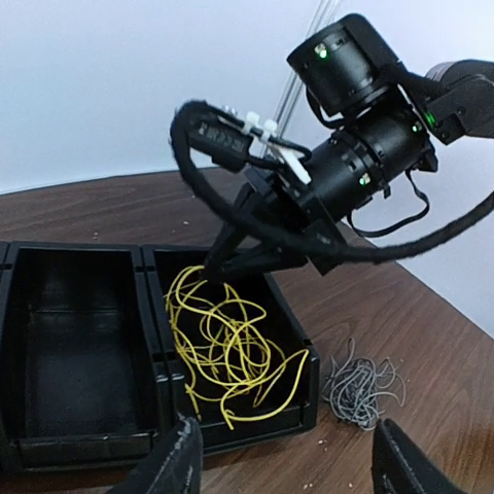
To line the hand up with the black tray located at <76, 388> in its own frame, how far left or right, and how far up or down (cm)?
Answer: Left 17.3 cm; down 11.0 cm
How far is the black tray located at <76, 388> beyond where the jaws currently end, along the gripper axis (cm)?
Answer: About 10.8 cm
